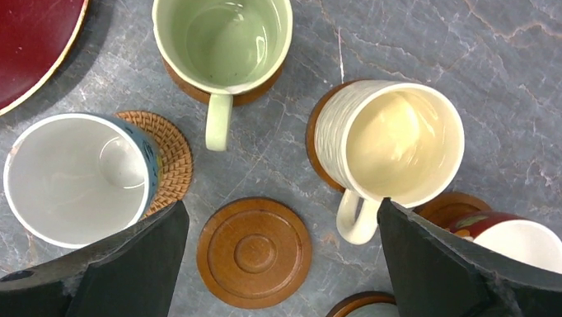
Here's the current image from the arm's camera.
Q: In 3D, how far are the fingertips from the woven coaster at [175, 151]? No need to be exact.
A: Close to 20 cm.
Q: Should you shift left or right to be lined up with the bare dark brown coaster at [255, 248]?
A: For the bare dark brown coaster at [255, 248], it's left.
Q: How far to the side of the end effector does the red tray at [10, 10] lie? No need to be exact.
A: Probably 22 cm to the left.
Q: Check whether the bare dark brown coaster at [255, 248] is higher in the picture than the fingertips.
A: No.
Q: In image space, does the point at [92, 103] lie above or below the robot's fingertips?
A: In the frame, the point at [92, 103] is above the robot's fingertips.
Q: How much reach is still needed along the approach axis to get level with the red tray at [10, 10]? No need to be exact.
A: 20 cm or so.
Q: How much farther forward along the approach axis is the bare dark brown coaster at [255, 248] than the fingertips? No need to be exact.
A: Close to 7 cm.
